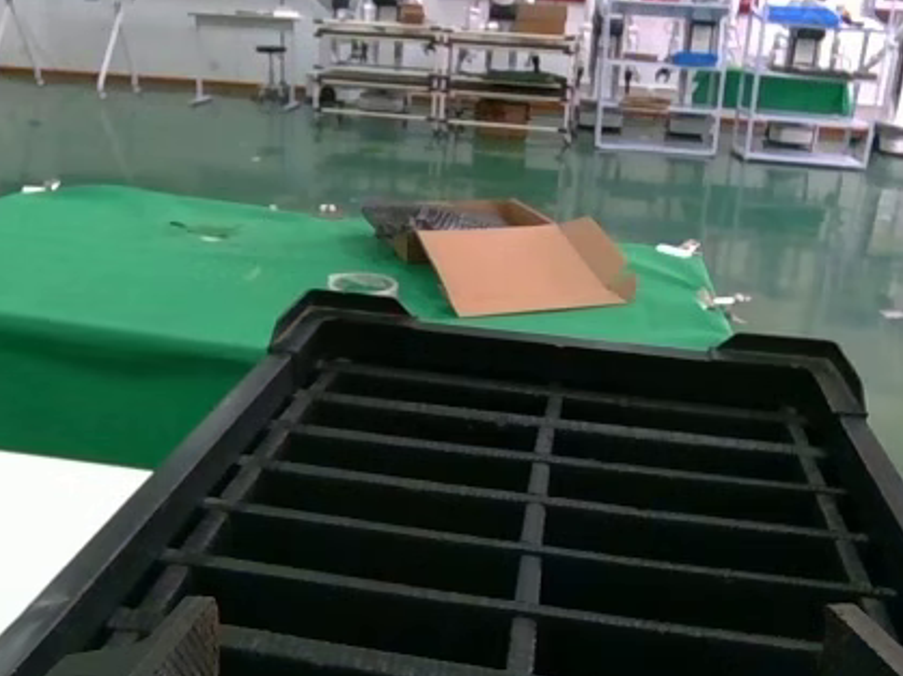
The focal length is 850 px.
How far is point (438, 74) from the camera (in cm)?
657.2
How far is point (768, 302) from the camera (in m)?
3.698
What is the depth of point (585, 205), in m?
4.817
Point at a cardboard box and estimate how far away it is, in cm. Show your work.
Position in the image: (546, 265)
Endpoints: (439, 275), (624, 259)
Apparent size = √((624 - 439)² + (275 - 259)²) = 186 px
True size ≈ 26.5 cm
Depth = focal length · true size / apparent size = 850 · 26.5 / 186 = 121.1 cm
